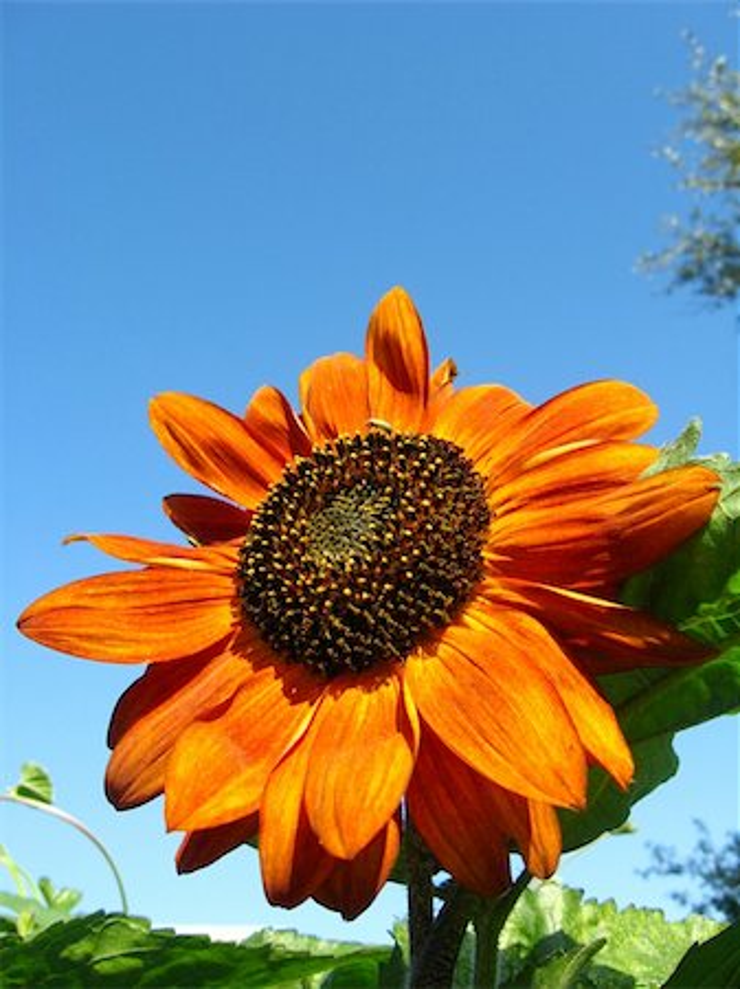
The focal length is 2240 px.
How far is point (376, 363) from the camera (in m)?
0.567
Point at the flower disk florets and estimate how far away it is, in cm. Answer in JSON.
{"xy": [363, 550], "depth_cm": 52.3}
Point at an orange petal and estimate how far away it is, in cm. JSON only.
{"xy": [600, 625], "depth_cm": 45.9}
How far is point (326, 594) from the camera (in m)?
0.515
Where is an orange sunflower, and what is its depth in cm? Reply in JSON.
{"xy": [383, 618], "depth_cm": 50.4}
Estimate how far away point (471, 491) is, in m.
0.522
